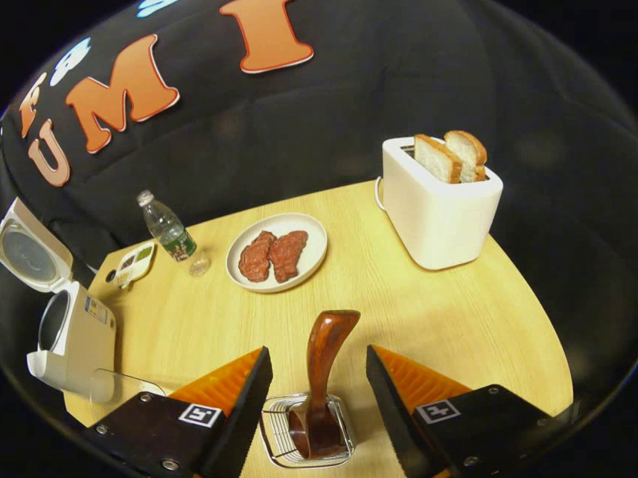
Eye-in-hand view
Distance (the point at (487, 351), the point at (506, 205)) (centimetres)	56.5
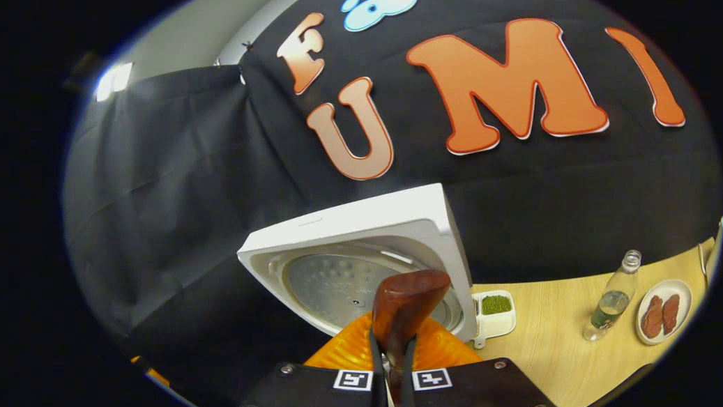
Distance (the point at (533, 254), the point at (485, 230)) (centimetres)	15.5
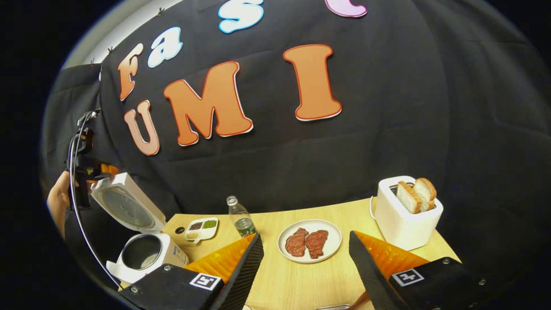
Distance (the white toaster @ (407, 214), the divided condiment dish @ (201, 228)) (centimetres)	77.2
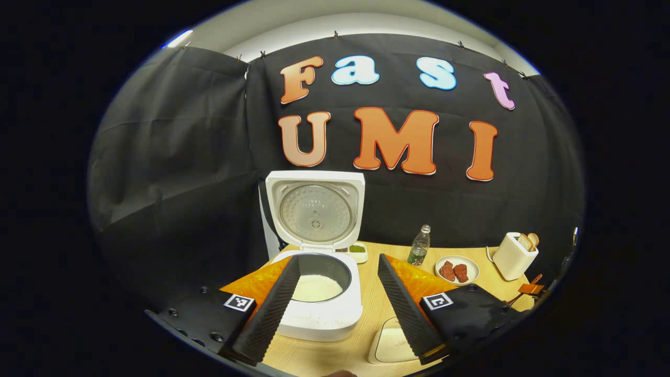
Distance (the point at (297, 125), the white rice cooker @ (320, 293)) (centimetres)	88.2
